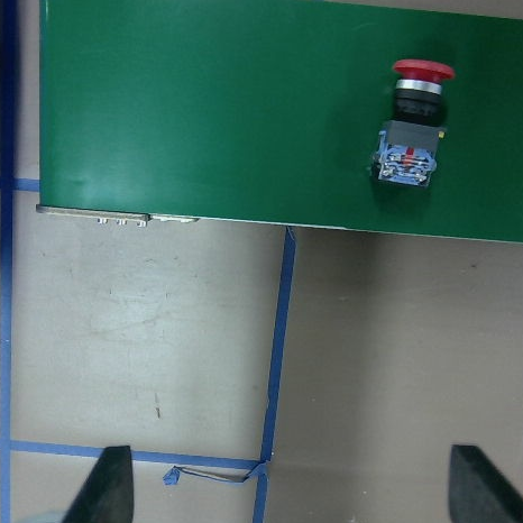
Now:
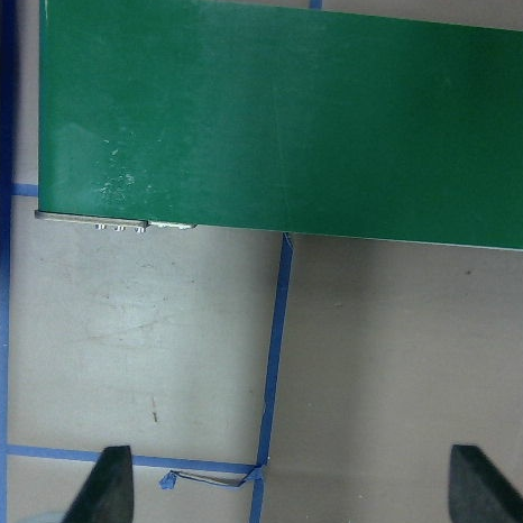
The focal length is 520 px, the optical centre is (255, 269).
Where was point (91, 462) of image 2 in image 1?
[92, 460]
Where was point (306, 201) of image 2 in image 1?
[309, 194]
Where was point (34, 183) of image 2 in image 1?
[35, 178]
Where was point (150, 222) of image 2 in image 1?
[152, 216]
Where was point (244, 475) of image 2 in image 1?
[247, 471]
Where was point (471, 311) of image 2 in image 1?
[477, 305]
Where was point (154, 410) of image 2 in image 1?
[157, 405]
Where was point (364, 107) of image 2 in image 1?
[367, 98]
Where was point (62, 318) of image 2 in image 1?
[64, 313]
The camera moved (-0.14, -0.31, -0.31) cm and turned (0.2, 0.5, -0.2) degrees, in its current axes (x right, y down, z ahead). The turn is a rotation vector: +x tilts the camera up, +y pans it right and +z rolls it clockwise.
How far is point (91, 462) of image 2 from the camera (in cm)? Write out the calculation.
In image 1: (92, 460)
Lens distortion: small
Without the rotation = (92, 460) rotated by (-0.2, -0.5, 0.2) degrees = (86, 462)
Disparity in x = 86 - 91 = -5 px, too small to triangulate
Estimated depth ≈ 48.4 cm
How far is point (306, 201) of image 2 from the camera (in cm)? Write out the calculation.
In image 1: (309, 194)
Lens distortion: small
Without the rotation = (309, 194) rotated by (-0.2, -0.5, 0.2) degrees = (305, 196)
Disparity in y = 196 - 201 = -5 px, too small to triangulate
Estimated depth ≈ 36.9 cm
